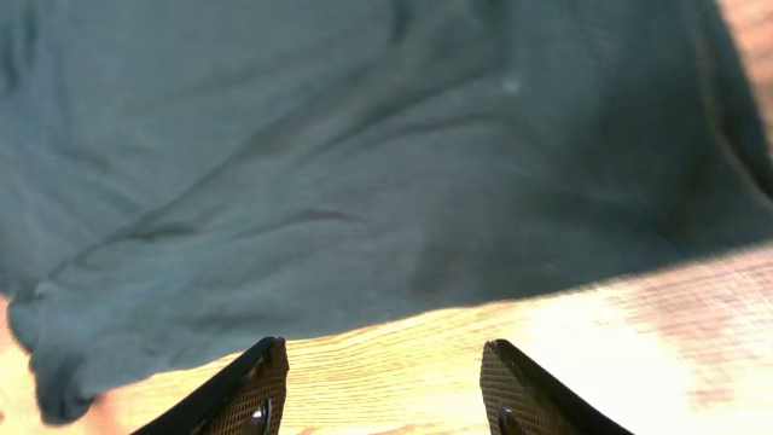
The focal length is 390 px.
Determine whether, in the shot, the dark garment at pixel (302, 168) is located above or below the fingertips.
above

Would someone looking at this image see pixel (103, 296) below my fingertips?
no

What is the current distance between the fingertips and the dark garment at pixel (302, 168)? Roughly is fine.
10 centimetres

